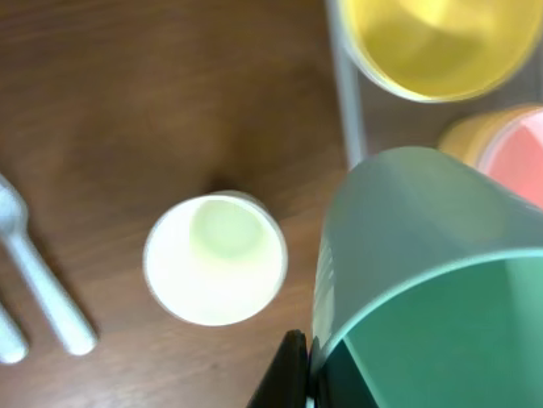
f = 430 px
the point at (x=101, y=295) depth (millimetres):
346
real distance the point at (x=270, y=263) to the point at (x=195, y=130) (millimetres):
118
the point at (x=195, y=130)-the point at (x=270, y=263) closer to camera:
point at (x=270, y=263)
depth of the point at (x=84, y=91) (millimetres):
317
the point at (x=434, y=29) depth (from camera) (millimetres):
279
